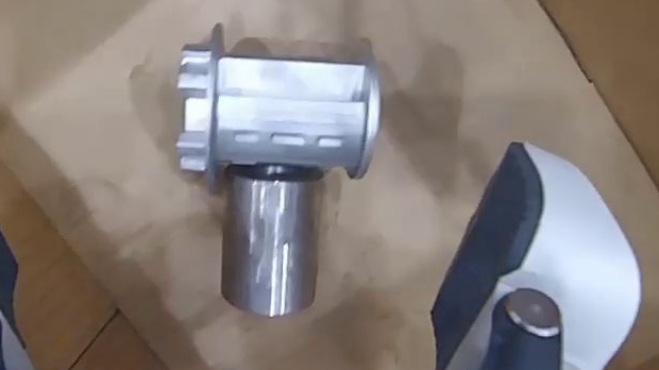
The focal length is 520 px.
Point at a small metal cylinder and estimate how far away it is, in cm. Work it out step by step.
Pixel: (271, 205)
Edges: (224, 239), (317, 243)
Size in the image = √((317 − 224)² + (243 − 239)²) = 93 px
True size ≈ 3.4 cm
Depth = focal length × true size ÷ size in the image = 520 × 3.4 ÷ 93 = 19.0 cm
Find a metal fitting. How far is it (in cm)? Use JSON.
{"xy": [267, 123], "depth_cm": 16.3}
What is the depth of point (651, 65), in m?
0.145
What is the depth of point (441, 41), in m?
0.199
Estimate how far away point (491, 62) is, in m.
0.198
